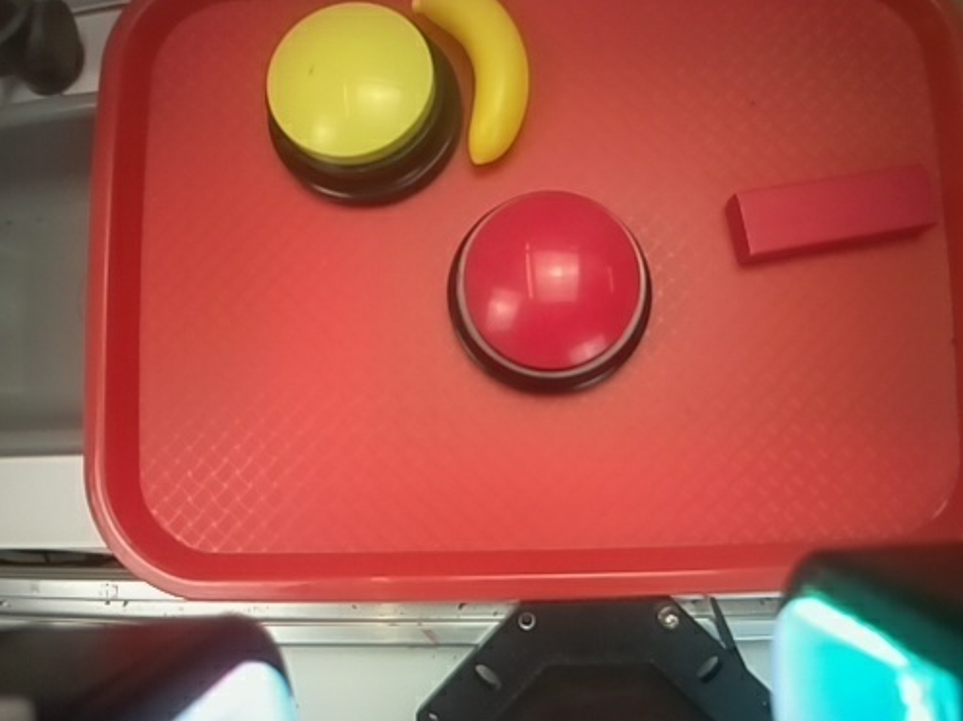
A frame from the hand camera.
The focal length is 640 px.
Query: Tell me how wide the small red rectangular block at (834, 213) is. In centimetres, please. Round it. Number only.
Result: 3
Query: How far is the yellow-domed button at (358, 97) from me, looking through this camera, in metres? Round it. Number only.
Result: 0.27
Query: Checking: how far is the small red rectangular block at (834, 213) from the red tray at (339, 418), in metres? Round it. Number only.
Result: 0.25
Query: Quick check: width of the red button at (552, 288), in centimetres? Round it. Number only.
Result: 8
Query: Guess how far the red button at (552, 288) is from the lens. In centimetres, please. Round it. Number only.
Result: 27
